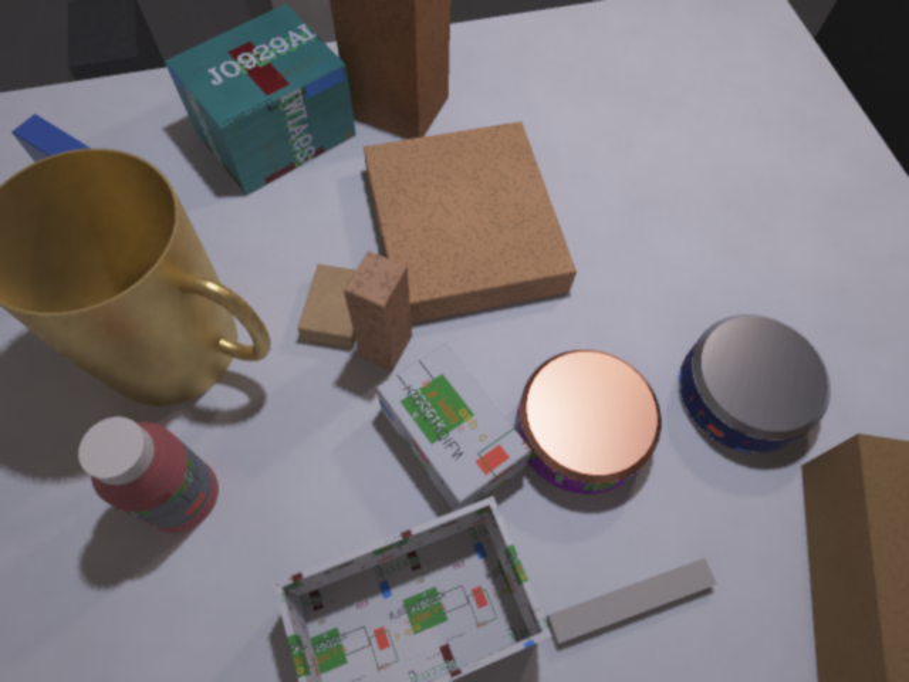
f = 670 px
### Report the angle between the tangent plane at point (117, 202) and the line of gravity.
1 deg.

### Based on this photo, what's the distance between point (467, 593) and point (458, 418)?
9.9 centimeters.

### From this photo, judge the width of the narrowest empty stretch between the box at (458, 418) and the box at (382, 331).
1.7 centimeters.

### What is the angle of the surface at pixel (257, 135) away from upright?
0 deg.

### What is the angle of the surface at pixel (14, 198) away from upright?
0 deg.

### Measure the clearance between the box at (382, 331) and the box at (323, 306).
0.7 centimeters.

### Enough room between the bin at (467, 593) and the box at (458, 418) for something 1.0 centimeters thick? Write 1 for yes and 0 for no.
0

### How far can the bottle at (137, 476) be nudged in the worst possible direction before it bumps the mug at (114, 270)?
3.2 centimeters.

